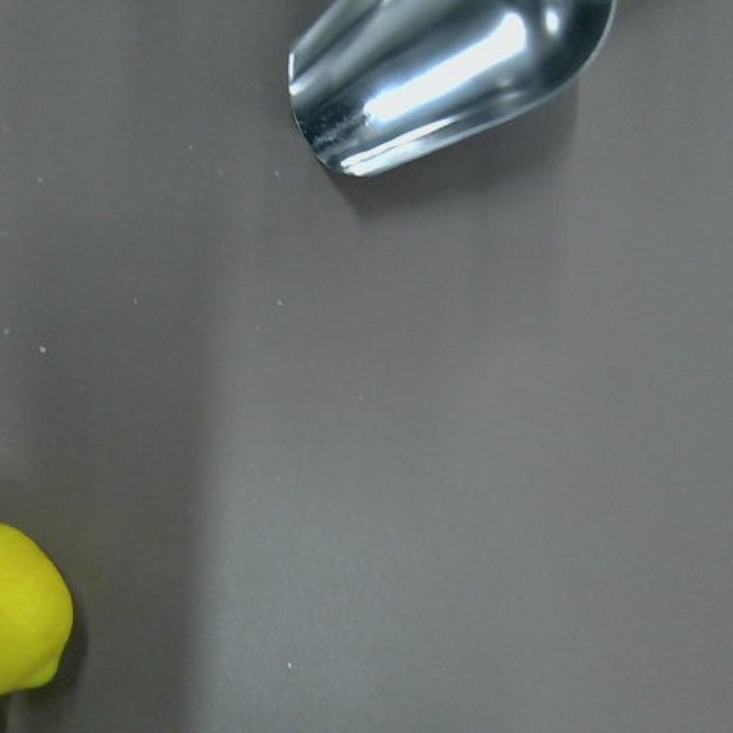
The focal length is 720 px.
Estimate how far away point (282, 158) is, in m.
0.347
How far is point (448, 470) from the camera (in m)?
0.351
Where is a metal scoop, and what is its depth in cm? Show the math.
Pixel: (400, 73)
Endpoints: (290, 82), (569, 82)
Apparent span = 569 - 290 = 279 px
True span: about 12.4 cm
Distance from the camera = focal length * true span / apparent span = 720 * 12.4 / 279 = 32.0 cm
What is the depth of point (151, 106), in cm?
34.7
